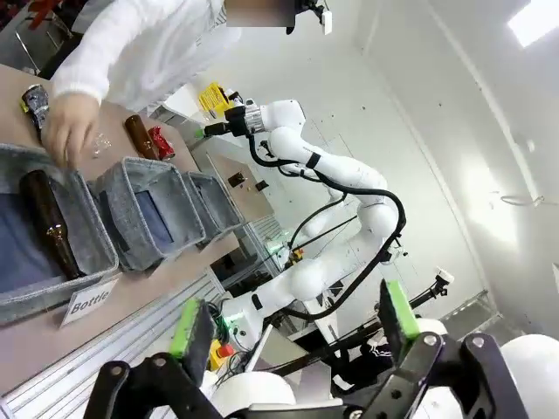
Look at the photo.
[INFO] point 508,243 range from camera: 232 cm
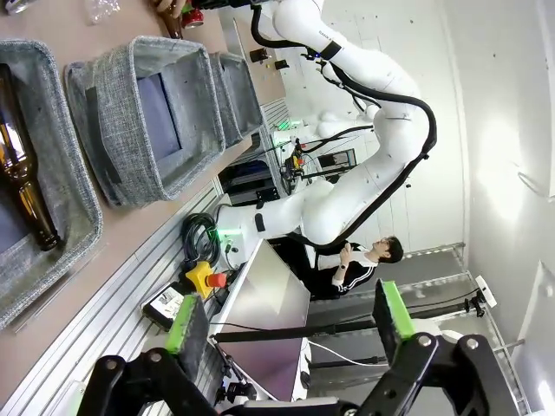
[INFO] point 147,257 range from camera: 66 cm
